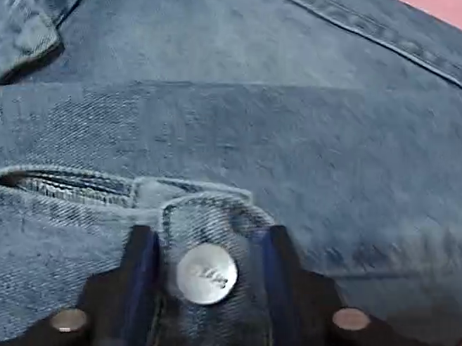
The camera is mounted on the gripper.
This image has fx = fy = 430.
Do you know how wide the metal button at (207, 271) is? [cm]
1.7 cm.
Depth of the blue denim garment from the viewer? [cm]
14.0 cm.
Based on this photo, what's the distance between the metal button at (207, 271) and the blue denim garment at (200, 87)? [cm]
5.9 cm.
